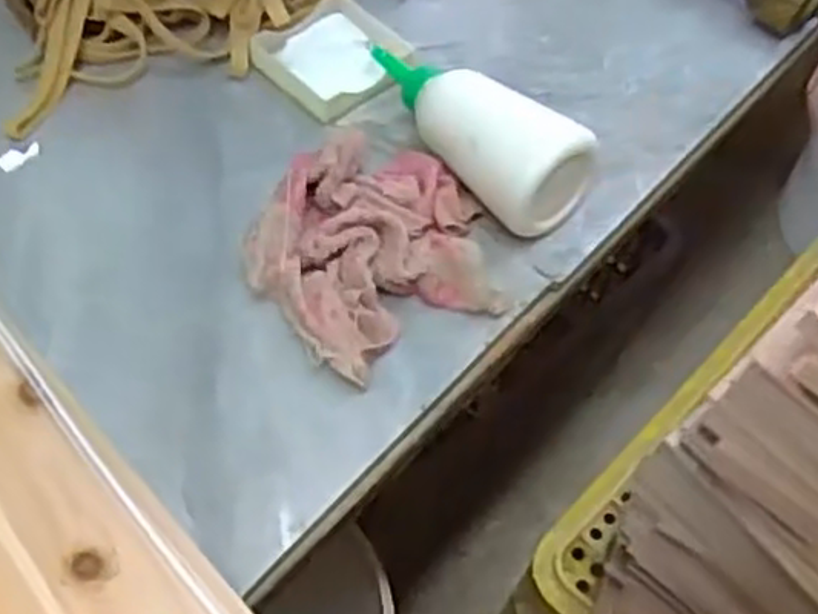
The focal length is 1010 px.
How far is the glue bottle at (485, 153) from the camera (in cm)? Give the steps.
Endpoints: (371, 54), (594, 169)
Actual size ≈ 14.1 cm
Apparent size = sqrt((594 - 371)^2 + (169 - 54)^2) = 251 px
Distance = focal length * actual size / apparent size = 1010 * 14.1 / 251 = 56.7 cm
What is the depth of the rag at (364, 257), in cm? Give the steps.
Endpoints: (328, 134), (500, 313)
Actual size ≈ 12.9 cm
Apparent size = sqrt((500 - 328)^2 + (313 - 134)^2) = 248 px
Distance = focal length * actual size / apparent size = 1010 * 12.9 / 248 = 52.5 cm
